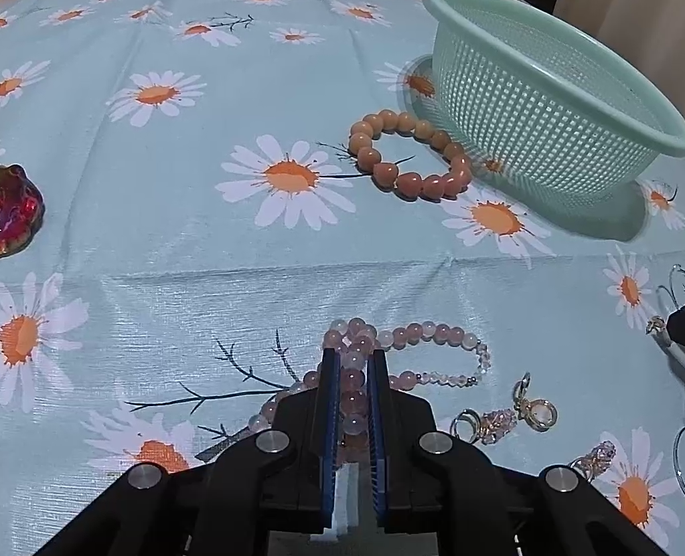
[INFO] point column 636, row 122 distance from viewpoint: 15.5cm.
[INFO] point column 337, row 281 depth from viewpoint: 15.4cm.
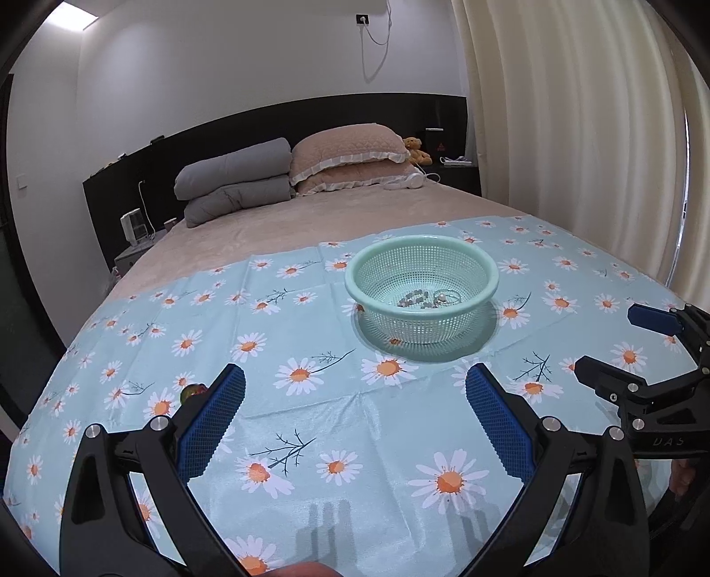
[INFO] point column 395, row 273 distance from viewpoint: 45.3cm.
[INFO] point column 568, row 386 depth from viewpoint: 22.8cm.
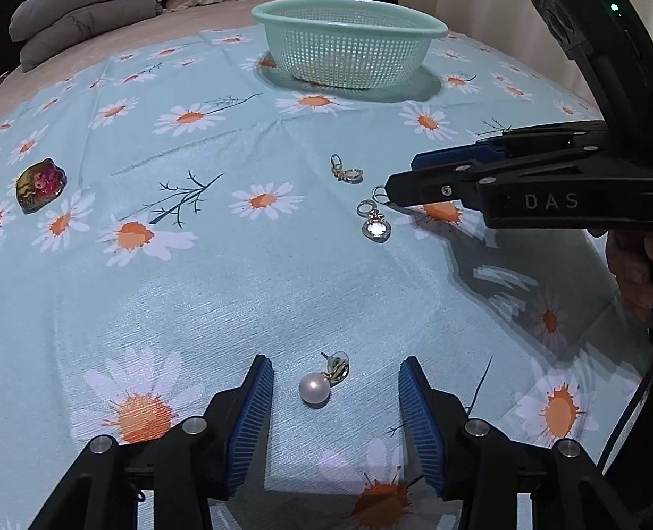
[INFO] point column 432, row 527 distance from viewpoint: 9.3cm.
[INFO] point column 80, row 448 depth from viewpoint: 8.7cm.
